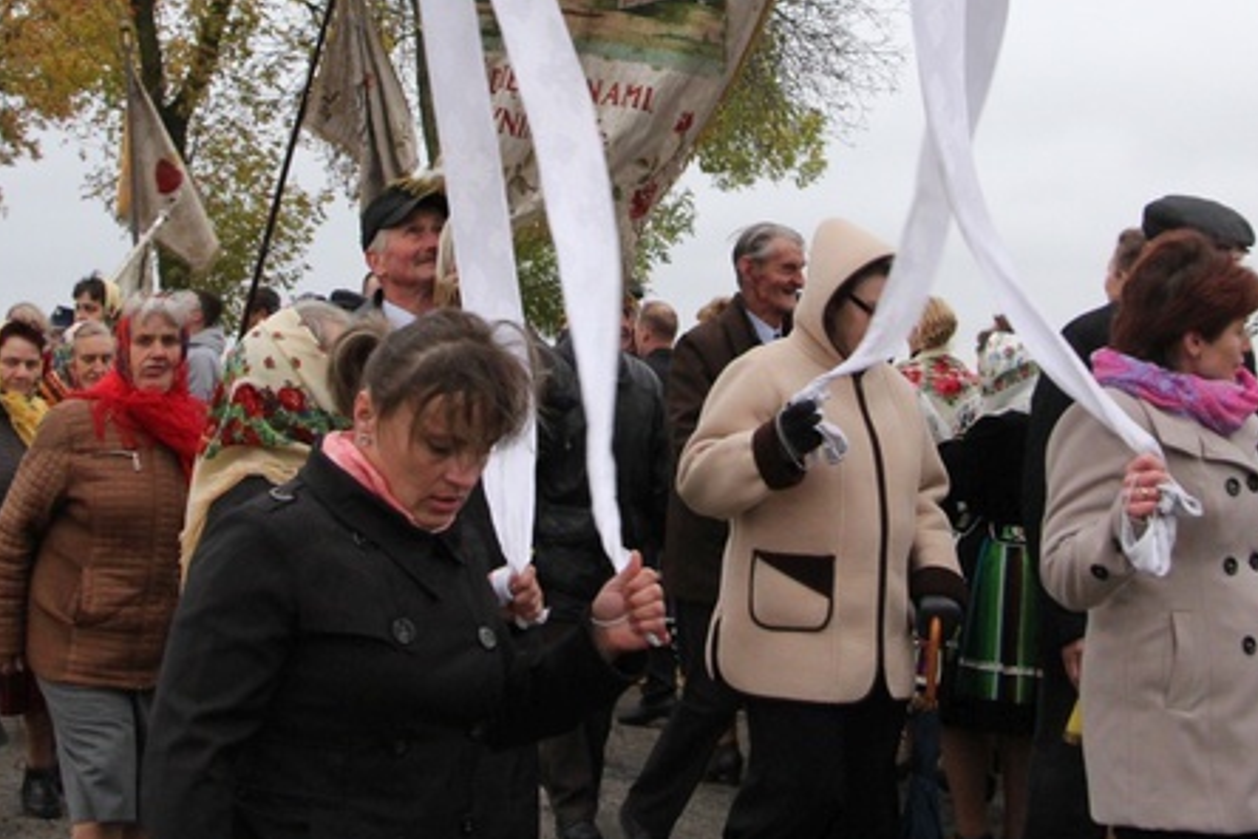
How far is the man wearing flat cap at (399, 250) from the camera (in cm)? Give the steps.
Endpoints: (405, 178), (404, 323)
Real size: about 35.8 cm
Size in pixels = sqrt((405 - 404)^2 + (323 - 178)^2) = 145 px
Focal length: about 2150 px
Distance = focal length * real size / size in pixels = 2150 * 35.8 / 145 = 530.8 cm
